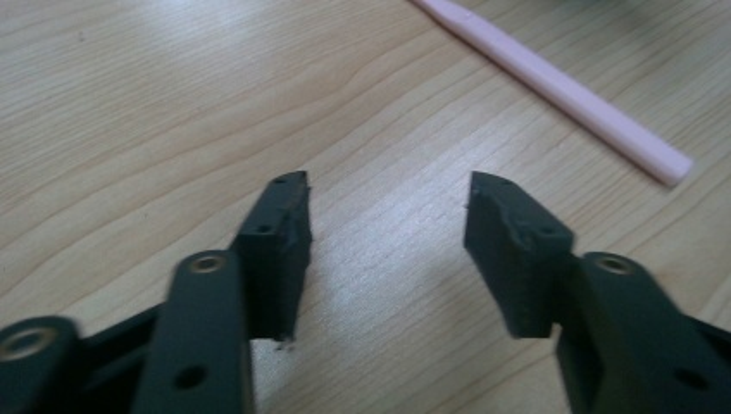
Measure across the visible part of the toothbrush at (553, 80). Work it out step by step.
True span ≈ 1.3 cm
Endpoints: (542, 97), (560, 71)
Apparent span = √((560 − 542)² + (97 − 71)²) = 32 px
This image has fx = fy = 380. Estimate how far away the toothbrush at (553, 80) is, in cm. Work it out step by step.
Depth = focal length × true span / apparent span = 380 × 1.3 / 32 = 15.4 cm
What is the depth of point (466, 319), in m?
0.112
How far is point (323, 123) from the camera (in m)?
0.142
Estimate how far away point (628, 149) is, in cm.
14.0
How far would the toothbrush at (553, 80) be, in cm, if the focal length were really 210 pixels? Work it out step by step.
Depth = focal length × true span / apparent span = 210 × 1.3 / 32 = 8.5 cm
